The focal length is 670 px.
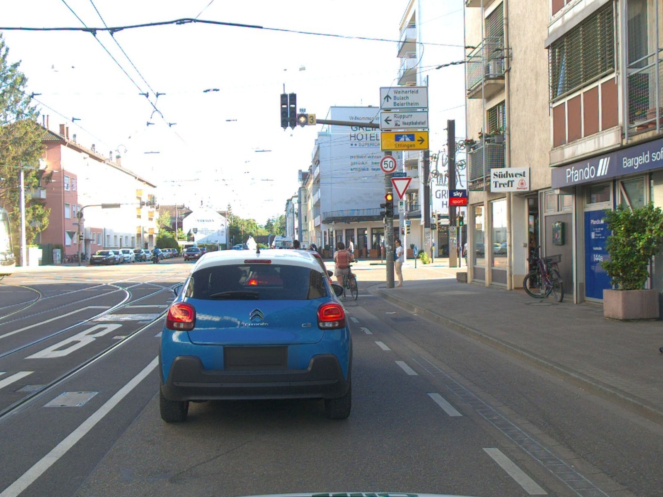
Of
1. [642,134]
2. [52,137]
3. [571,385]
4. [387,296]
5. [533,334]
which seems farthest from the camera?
[52,137]

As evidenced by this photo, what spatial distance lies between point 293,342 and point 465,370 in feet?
12.0

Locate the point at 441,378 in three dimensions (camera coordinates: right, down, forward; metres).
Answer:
(1.33, 1.50, 8.11)

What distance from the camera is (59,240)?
68.5m

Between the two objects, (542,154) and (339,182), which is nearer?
(542,154)

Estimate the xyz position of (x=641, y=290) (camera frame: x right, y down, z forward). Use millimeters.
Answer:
(5270, 674, 11386)

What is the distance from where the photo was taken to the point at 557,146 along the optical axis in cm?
1454

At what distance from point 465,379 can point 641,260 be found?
5.22m

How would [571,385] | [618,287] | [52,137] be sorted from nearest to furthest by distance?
[571,385] < [618,287] < [52,137]

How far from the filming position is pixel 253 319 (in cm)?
553

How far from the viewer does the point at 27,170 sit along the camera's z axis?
59179 millimetres

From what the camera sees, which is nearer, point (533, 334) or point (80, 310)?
point (533, 334)

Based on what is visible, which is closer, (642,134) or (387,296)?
(642,134)

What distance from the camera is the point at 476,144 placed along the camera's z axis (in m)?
20.5

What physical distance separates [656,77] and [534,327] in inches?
183

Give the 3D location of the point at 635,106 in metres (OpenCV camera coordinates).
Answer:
(5.21, -2.33, 11.47)

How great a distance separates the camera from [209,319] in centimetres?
558

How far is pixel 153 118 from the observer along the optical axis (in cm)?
2070

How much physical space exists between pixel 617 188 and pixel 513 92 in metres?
6.21

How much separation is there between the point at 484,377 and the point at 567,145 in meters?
7.62

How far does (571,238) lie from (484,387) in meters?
9.07

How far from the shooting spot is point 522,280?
18.9 meters

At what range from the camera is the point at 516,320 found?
1219 cm
